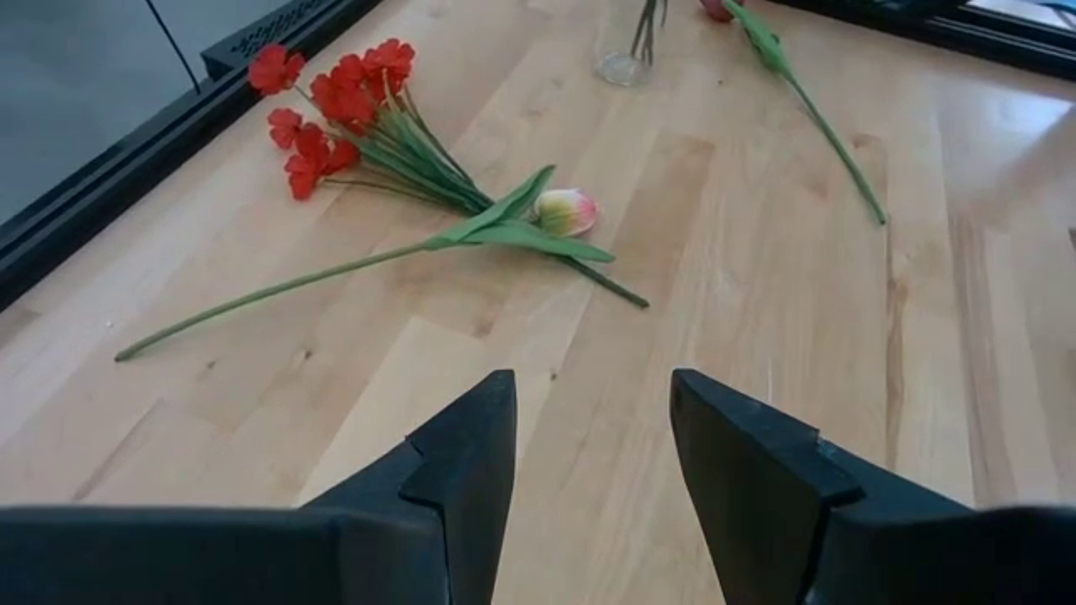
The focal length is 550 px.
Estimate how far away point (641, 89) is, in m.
0.484
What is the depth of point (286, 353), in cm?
30.6
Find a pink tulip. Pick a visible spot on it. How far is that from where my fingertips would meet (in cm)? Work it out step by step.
Where the fingertips would meet: pixel (593, 403), depth ≈ 11.0 cm
Pink tulip: pixel (567, 212), depth ≈ 35.1 cm
Forward = object depth - fingertip depth = 35.1 - 11.0 = 24.1 cm
Right of the fingertips ≈ 0.6 cm
Down from the fingertips ≈ -8.0 cm
Straight-line distance = sqrt(forward^2 + right^2 + down^2) = sqrt(24.1^2 + 0.6^2 + (-8.0)^2) = 25.4 cm
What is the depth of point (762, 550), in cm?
7.1
